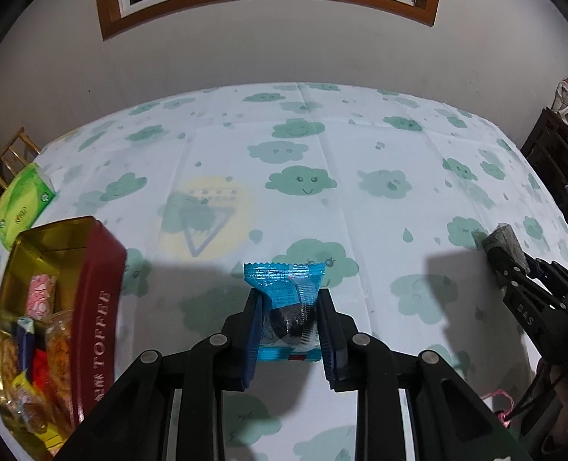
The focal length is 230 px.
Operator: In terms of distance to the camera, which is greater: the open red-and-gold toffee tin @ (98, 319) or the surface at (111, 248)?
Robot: The surface at (111, 248) is further away.
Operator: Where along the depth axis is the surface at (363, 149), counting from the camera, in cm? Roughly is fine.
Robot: Close to 26 cm.
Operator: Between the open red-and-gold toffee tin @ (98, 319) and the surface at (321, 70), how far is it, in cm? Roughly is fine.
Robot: Close to 114 cm.
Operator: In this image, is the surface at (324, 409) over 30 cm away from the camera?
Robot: No
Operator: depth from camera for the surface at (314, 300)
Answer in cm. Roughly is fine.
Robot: I'd say 11 cm.
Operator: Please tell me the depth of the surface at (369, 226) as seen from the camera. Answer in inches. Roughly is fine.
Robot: Roughly 8 in.
